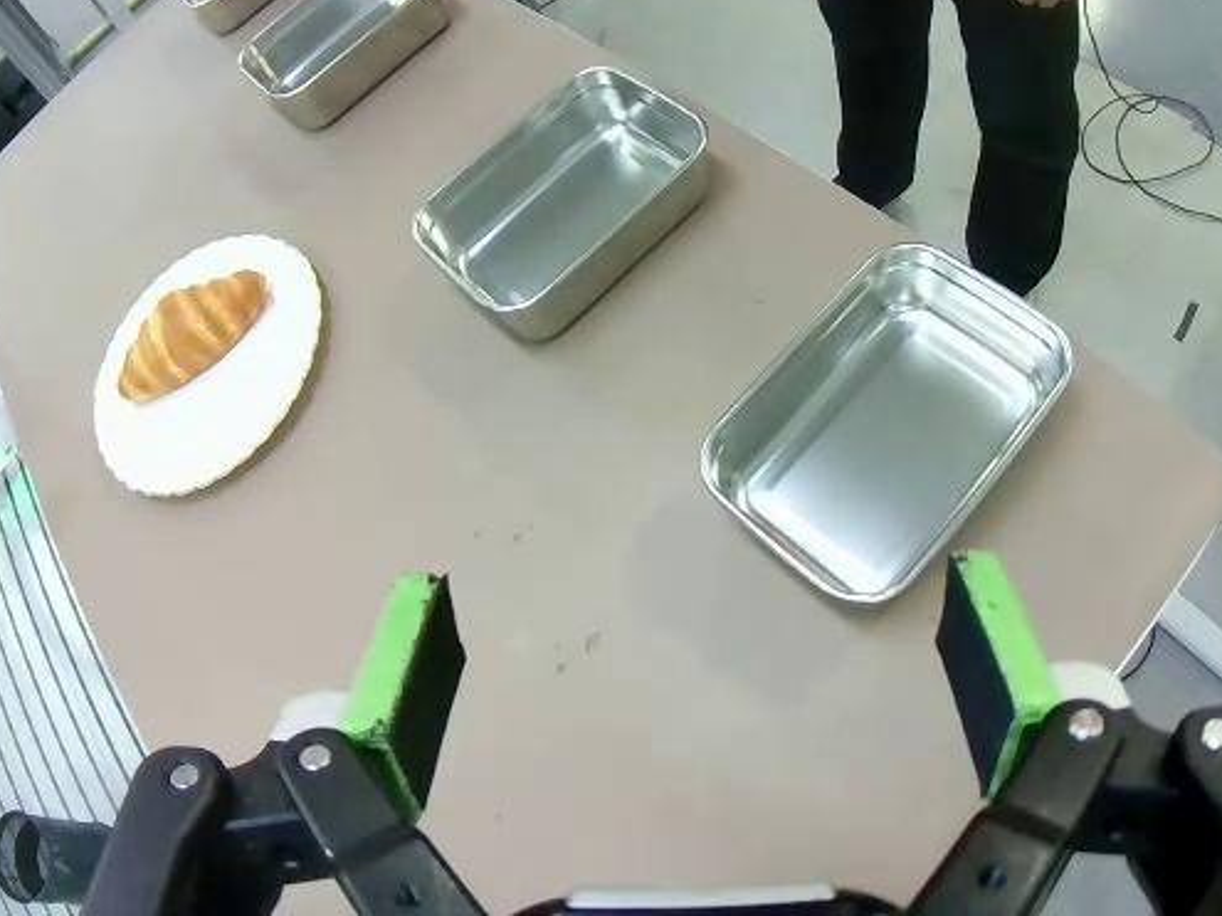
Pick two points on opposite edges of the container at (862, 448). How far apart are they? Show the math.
True size ≈ 13.1 cm
Edge pixels: (798, 337), (980, 496)
Apparent size = √((980 − 798)² + (496 − 337)²) = 242 px
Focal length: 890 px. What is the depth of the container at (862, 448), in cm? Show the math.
Depth = focal length × true size ÷ apparent size = 890 × 13.1 ÷ 242 = 48.2 cm
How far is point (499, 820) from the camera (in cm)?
42.8
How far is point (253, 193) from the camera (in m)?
0.715
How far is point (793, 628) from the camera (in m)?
0.448
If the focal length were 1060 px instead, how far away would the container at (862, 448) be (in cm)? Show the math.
Depth = focal length × true size ÷ apparent size = 1060 × 13.1 ÷ 242 = 57.4 cm
